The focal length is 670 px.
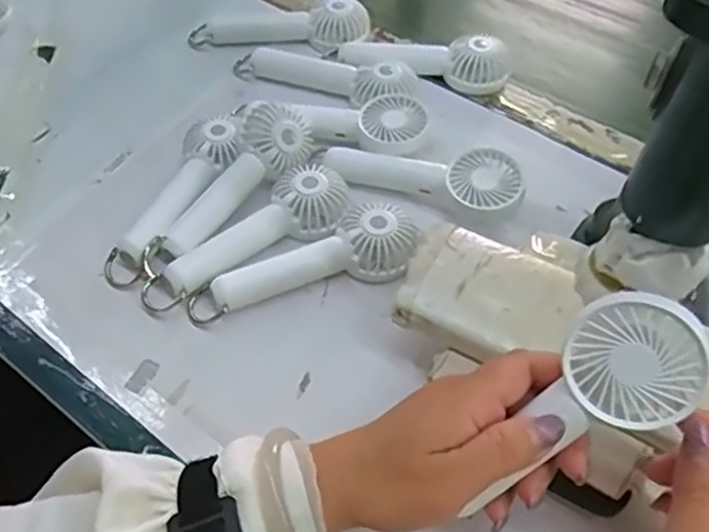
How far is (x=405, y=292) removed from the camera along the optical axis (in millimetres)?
405

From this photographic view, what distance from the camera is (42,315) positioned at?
1.470ft

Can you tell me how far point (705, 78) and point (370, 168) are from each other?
285 millimetres

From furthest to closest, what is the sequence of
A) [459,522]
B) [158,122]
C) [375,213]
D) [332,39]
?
[332,39]
[158,122]
[375,213]
[459,522]

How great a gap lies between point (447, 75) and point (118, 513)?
44.4 cm

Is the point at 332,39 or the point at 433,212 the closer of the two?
the point at 433,212

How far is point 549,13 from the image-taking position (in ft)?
2.251

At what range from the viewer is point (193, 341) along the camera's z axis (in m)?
0.438

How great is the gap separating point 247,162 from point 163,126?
0.106m

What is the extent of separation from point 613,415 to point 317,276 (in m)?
0.222

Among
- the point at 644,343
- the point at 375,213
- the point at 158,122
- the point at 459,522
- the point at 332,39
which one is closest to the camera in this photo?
the point at 644,343

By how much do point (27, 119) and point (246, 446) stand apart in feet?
1.237

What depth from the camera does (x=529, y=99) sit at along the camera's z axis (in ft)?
1.960

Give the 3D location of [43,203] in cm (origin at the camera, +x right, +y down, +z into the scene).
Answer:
(-23.8, -4.8, 50.0)

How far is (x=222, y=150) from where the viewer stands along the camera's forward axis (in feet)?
1.666

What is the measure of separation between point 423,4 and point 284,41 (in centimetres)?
49.6

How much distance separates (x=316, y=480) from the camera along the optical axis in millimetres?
317

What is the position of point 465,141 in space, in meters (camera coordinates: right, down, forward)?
(0.092, -0.104, 0.569)

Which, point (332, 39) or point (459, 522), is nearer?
point (459, 522)

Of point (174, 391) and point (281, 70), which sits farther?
point (281, 70)

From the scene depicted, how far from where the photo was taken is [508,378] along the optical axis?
12.64 inches

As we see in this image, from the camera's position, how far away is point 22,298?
0.449 metres

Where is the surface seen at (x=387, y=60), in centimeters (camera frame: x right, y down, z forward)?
(2.8, -17.5, 57.6)
